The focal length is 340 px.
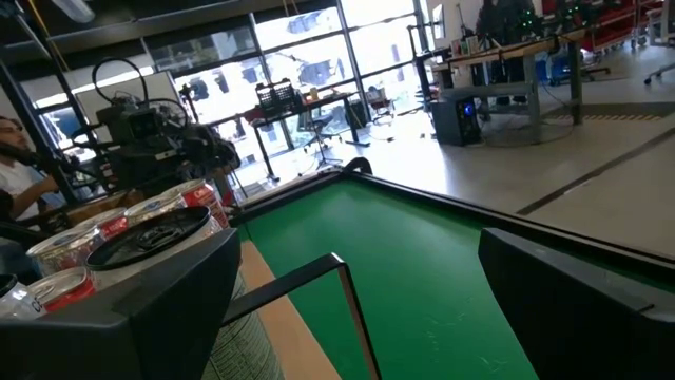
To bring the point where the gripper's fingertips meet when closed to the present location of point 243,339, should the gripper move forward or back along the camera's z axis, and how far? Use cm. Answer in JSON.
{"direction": "forward", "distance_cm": 6.4}

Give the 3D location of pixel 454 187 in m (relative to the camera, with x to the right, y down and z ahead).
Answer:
(0.856, -0.026, 2.517)

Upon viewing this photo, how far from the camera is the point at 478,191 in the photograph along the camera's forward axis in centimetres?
235.2

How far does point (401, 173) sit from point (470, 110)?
3.721 feet

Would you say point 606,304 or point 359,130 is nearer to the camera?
point 606,304

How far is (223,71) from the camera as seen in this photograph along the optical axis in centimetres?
380.3

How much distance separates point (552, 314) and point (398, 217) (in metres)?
0.530

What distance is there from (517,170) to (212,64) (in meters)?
3.229

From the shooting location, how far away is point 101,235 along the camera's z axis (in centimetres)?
31.3

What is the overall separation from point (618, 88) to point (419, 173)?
2206mm

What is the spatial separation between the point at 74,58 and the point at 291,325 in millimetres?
4580

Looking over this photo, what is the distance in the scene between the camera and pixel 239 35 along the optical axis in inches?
147.83

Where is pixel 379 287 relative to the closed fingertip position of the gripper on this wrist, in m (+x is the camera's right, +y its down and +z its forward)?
(0.042, 0.103, 0.320)

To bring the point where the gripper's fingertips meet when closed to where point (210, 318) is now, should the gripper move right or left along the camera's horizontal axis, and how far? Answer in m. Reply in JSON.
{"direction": "left", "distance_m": 0.043}

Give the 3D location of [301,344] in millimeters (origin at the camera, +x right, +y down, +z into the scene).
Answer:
(-33, 137, 305)

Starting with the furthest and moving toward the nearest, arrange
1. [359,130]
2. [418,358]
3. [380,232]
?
[359,130] → [380,232] → [418,358]

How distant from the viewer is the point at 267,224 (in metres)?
0.758

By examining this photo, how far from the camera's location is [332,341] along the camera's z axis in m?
0.351

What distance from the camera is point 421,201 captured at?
63.7cm

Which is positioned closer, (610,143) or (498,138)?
(610,143)

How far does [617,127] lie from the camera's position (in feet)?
8.870

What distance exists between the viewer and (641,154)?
2190 mm

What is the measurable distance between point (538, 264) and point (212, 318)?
82 millimetres

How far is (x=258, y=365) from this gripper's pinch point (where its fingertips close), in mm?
115

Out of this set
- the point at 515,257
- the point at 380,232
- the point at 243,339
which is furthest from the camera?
the point at 380,232

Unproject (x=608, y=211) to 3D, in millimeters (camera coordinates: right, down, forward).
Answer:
(1372, 105, 1718)

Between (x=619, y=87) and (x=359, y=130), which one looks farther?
(x=359, y=130)
